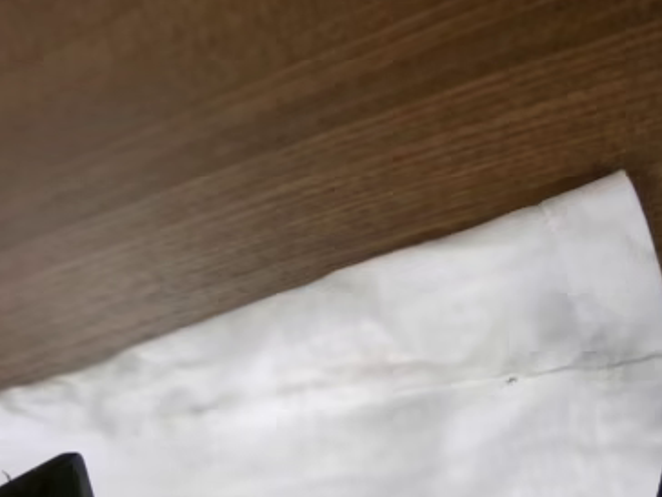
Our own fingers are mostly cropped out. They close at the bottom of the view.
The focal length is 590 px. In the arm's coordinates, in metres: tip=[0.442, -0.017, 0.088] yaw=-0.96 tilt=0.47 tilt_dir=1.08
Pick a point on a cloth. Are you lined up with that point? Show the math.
Cloth: at (399, 436)
Where the gripper would land: (458, 375)
Gap right in the image ≈ -0.019 m
Gap up in the image ≈ -0.021 m
Image right, in the arm's axes = (cos(yaw), sin(yaw)) = (cos(-0.96), sin(-0.96)) = (0.574, -0.819)
Image up, in the arm's axes = (-sin(yaw), cos(yaw)) = (0.819, 0.574)
Move = gap right · image right + gap up · image up = -0.019 · (0.574, -0.819) + (-0.021) · (0.819, 0.574) = (-0.028, 0.004) m
Goal = tip + move = (0.442, -0.017) + (-0.028, 0.004) = (0.414, -0.013) m
Distance to move = √((-0.028)² + 0.004²) = 0.028 m
Lined up (within 0.02 m)? 0.028 ≥ 0.02, so no
